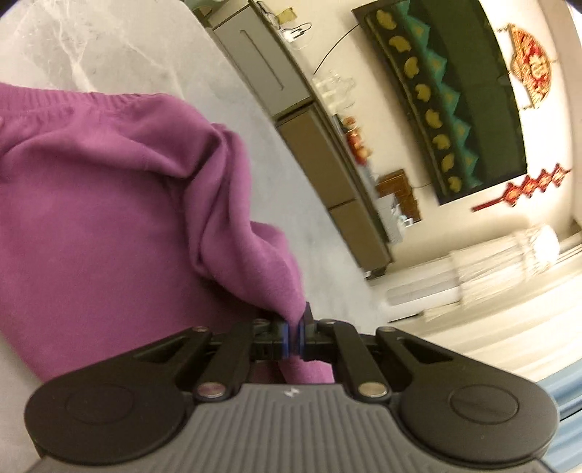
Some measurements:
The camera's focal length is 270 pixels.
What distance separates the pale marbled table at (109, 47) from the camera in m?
0.20 meters
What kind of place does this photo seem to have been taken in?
It looks like an indoor room with furniture and decorations along a pale wall.
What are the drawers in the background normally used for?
They are normally used for storing belongings such as clothes or household items.
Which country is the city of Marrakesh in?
Morocco
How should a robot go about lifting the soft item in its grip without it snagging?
Pinch a fold firmly and lift slowly so the fabric hangs free before moving it.
